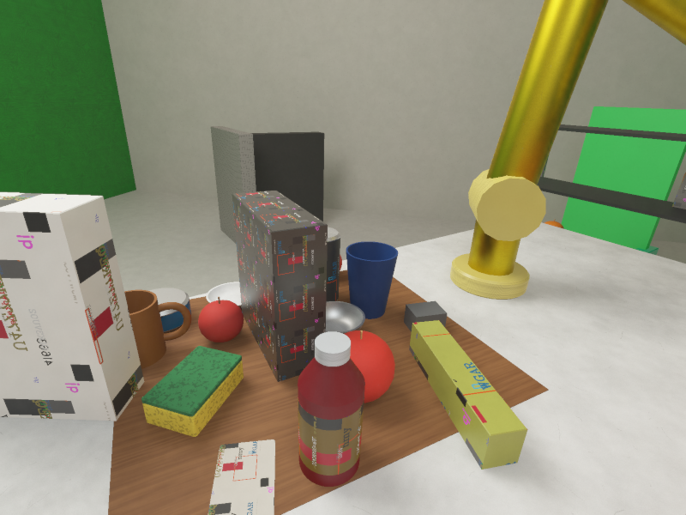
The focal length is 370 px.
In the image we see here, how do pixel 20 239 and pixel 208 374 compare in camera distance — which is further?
pixel 208 374

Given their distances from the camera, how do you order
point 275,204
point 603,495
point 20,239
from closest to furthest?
point 20,239
point 603,495
point 275,204

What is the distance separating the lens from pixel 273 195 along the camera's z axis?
51.6cm

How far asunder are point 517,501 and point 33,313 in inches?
18.41

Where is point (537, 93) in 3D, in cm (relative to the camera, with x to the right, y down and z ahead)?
(29.3, -24.6, 56.2)

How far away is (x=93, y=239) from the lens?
0.346 m

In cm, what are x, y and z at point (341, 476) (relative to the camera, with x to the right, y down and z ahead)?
(-0.1, 19.6, 33.4)

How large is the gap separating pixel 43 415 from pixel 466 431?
0.441 metres

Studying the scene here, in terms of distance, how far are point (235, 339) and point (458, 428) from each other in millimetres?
314

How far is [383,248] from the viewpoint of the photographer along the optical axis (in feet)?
1.992

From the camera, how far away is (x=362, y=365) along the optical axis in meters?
0.393

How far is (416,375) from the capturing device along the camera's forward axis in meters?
0.475

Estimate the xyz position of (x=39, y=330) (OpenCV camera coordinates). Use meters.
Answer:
(-0.285, 0.069, 0.349)

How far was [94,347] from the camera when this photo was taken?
35.6 cm

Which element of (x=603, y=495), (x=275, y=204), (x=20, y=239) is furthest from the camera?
(x=275, y=204)

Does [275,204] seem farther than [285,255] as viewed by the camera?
Yes

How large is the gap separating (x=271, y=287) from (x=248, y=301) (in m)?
0.139

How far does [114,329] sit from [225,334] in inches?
5.66

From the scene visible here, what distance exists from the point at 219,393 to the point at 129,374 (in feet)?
0.342

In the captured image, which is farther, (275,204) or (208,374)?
(275,204)

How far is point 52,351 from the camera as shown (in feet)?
1.175

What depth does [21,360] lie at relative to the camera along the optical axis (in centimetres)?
36.3

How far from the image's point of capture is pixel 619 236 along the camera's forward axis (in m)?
2.164
